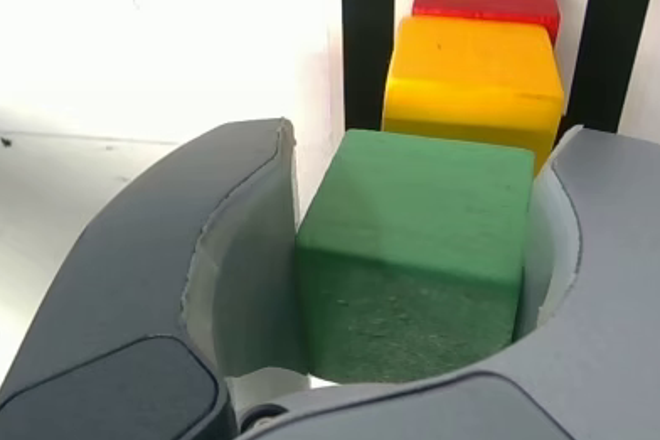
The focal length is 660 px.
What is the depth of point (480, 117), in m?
0.151
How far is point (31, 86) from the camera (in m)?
0.276
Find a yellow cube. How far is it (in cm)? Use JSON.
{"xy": [468, 80], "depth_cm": 15.1}
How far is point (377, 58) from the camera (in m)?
0.234
